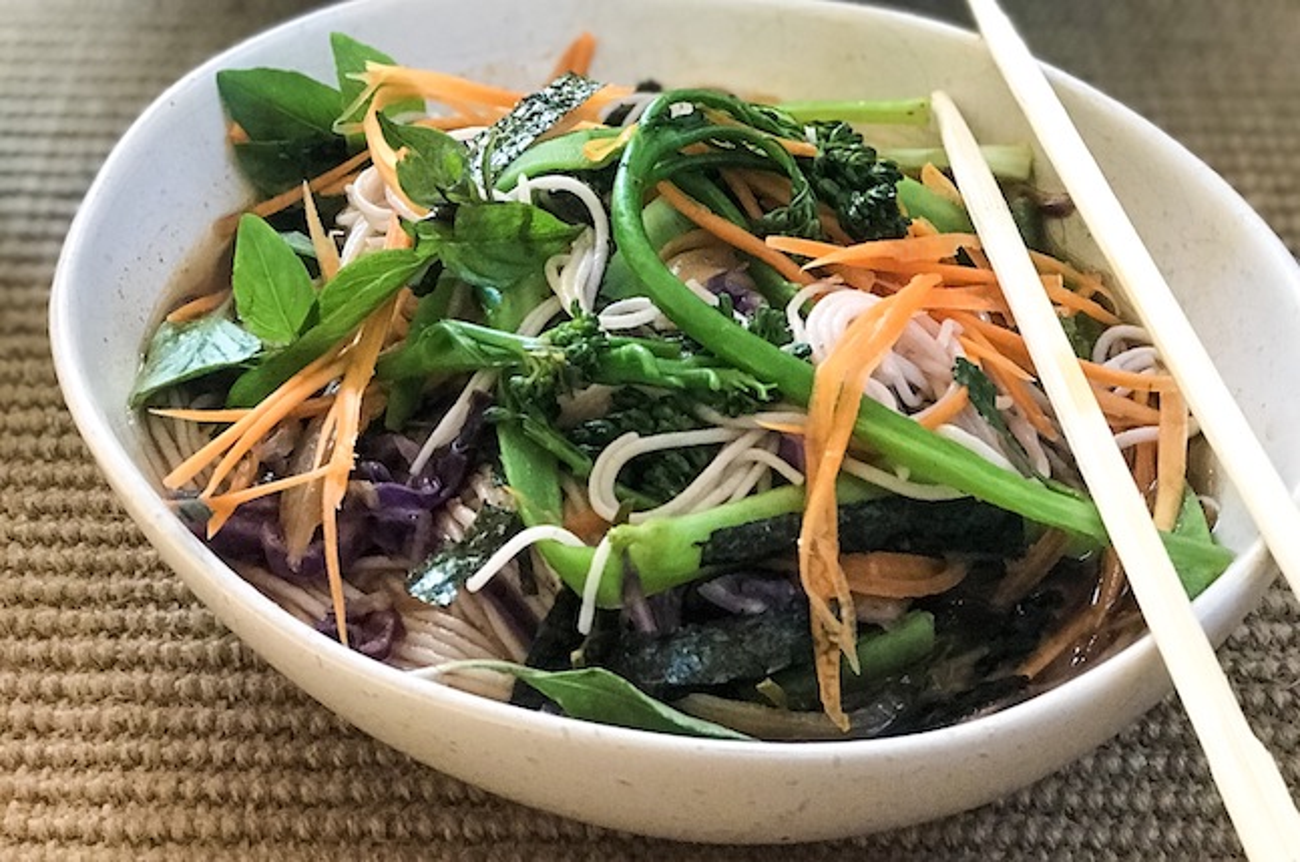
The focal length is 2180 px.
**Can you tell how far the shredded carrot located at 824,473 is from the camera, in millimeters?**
340 mm

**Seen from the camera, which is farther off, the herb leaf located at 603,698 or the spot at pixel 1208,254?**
the spot at pixel 1208,254

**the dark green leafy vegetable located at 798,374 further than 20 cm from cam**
yes

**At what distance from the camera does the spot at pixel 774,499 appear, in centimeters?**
34.5 cm

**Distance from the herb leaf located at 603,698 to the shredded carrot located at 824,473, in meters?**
0.050 m

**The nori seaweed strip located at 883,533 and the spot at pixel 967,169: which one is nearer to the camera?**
the nori seaweed strip located at 883,533

